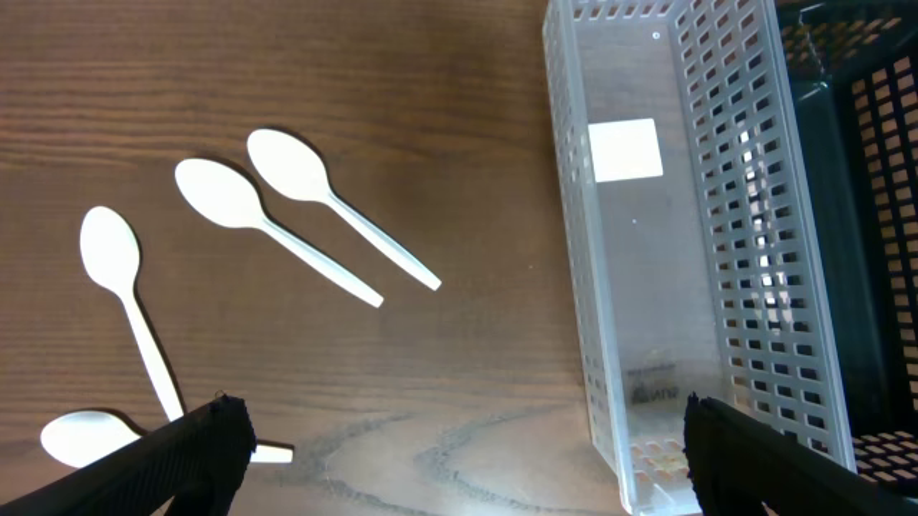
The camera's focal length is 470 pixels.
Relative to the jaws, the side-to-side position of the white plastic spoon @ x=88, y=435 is 25.3 cm to the left.
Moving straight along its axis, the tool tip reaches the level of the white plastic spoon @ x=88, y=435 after 15.6 cm.
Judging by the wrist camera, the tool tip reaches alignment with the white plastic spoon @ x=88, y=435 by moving down.
